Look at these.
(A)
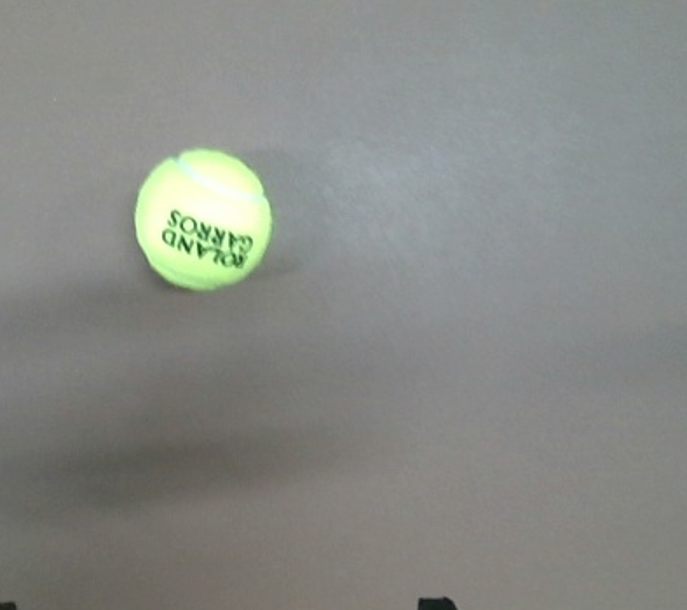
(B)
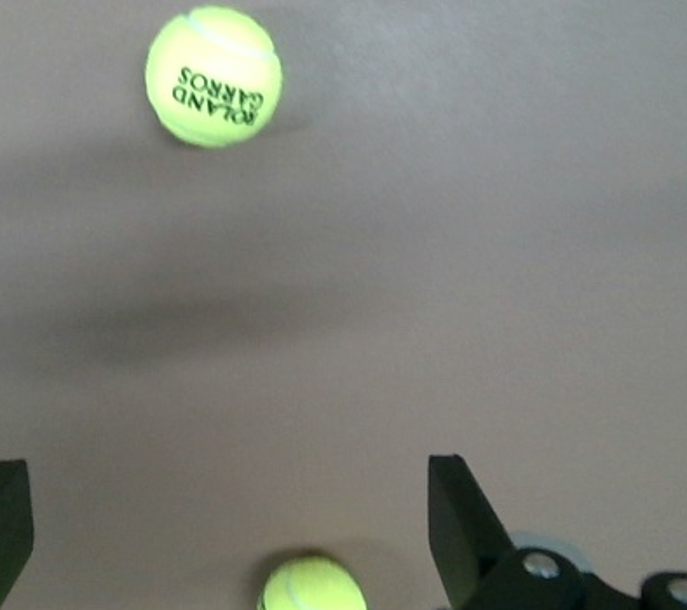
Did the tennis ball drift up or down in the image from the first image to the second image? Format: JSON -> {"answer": "up"}
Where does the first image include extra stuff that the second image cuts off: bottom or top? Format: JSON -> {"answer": "top"}
